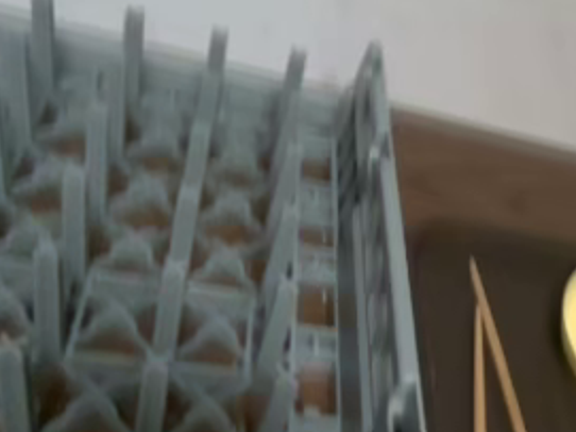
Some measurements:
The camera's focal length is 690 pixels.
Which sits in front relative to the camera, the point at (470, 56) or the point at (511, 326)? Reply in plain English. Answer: The point at (511, 326) is nearer the lens.
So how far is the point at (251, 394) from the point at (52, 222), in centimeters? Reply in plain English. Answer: It's about 15.2 centimetres.
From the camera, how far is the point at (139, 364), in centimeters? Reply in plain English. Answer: Approximately 37.8 centimetres.
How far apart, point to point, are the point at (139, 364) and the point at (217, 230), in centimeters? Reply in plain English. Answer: Approximately 11.3 centimetres.
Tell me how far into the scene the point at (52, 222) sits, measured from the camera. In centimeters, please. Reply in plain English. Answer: I'd estimate 43.0 centimetres.
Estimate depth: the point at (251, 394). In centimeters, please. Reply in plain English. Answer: The point at (251, 394) sits about 38.2 centimetres away.
